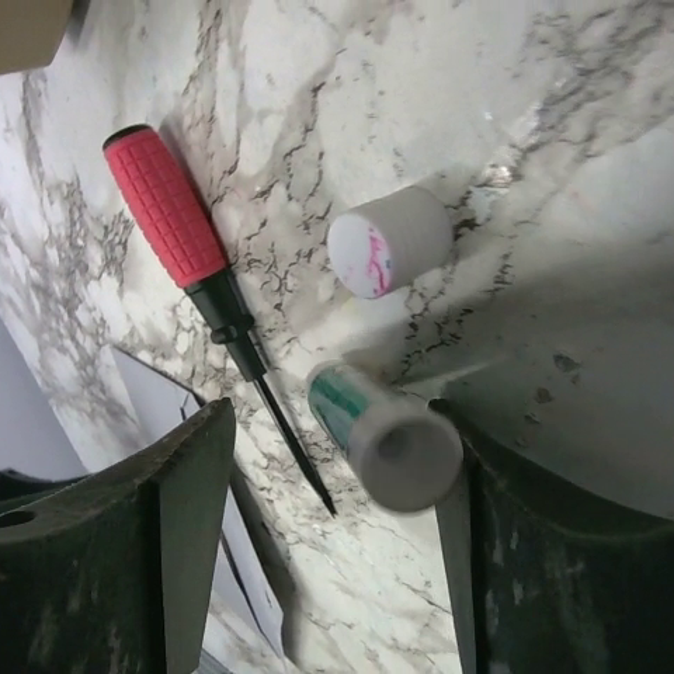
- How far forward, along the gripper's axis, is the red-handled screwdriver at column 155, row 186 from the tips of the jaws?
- roughly 77 millimeters
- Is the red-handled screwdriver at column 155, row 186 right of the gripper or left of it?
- left
